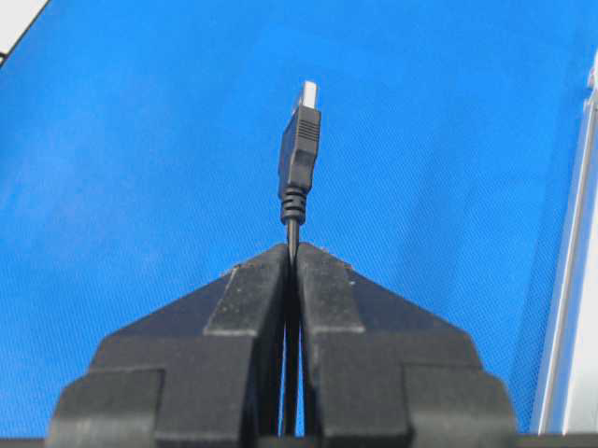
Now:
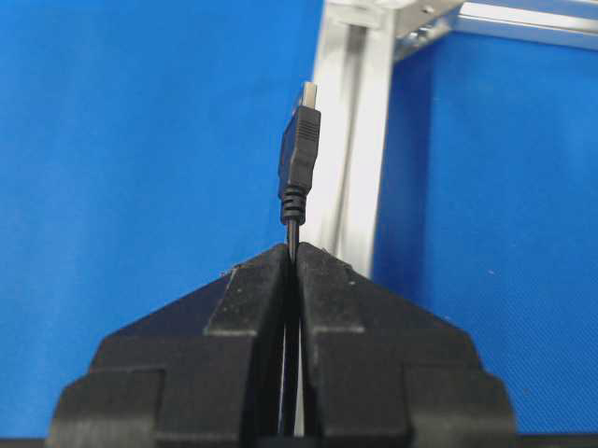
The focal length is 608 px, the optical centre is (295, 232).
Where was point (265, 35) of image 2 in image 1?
[526, 127]
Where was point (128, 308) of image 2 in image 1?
hidden
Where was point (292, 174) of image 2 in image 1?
moved
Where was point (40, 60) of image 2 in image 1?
hidden
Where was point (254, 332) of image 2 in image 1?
on the gripper
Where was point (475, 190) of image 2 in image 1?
out of view
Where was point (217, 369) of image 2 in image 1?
on the gripper
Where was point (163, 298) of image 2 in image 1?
hidden
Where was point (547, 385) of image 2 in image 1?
out of view
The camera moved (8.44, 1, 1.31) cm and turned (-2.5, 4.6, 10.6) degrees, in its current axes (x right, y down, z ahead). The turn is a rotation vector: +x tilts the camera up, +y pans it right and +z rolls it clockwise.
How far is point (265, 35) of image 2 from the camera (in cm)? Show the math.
Match in image 1: (526, 127)
Lens distortion: small
Without the rotation = (526, 127) rotated by (2.5, -4.6, -10.6) degrees = (449, 67)
Parallax in x = 449 - 265 = 184 px
Pixels from centre = 449 - 295 = 154 px
Depth = (focal length × move right - pixels from centre × move ahead) / parallax = (608 × 8.44 - 154 × 1.31) / 184 = (5131.52 - 201.74) / 184 = 4929.78 / 184 = 26.8 cm
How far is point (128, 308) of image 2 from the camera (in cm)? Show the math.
Match in image 1: hidden, so can't triangulate
Depth by eye ≈ 21.7 cm
